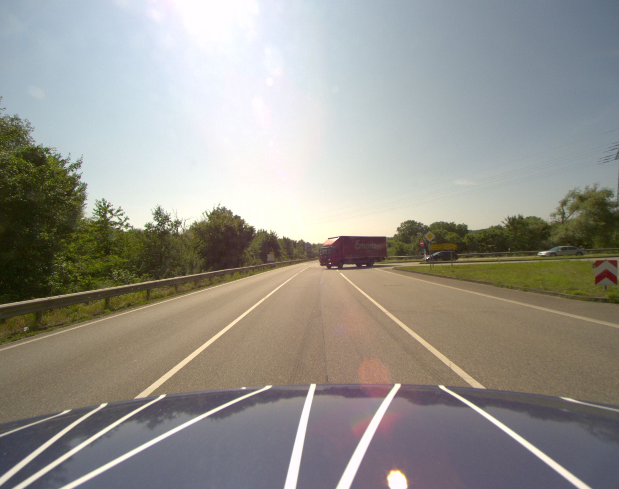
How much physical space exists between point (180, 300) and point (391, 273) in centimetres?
1548

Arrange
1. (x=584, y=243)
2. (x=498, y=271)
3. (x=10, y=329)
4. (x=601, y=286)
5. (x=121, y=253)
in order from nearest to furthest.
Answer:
(x=10, y=329) < (x=601, y=286) < (x=498, y=271) < (x=121, y=253) < (x=584, y=243)

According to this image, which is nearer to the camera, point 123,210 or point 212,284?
point 212,284

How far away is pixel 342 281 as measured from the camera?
15601 millimetres

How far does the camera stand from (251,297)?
10.5 m

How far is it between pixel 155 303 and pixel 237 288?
4.61 m

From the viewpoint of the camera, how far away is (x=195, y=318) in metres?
7.05

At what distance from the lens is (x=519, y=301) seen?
7740mm

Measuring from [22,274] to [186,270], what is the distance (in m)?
13.7

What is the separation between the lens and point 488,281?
11.8 metres

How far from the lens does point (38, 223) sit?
9112 mm

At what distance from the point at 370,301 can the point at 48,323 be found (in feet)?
30.3

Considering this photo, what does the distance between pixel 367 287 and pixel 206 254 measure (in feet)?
75.1

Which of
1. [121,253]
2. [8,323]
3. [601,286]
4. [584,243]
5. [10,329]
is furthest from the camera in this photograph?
[584,243]

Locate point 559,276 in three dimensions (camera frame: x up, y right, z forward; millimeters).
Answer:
(-1632, 12453, 12166)

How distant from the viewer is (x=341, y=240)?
28.3 metres

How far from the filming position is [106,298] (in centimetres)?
781

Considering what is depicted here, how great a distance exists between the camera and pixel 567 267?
15934 millimetres

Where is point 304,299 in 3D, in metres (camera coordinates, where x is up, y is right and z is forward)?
(-2.16, -0.19, 9.65)

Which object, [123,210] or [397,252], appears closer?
[123,210]

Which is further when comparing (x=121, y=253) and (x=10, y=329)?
(x=121, y=253)

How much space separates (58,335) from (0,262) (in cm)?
366

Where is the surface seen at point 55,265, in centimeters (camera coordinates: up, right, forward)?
(-77, -914, 912)
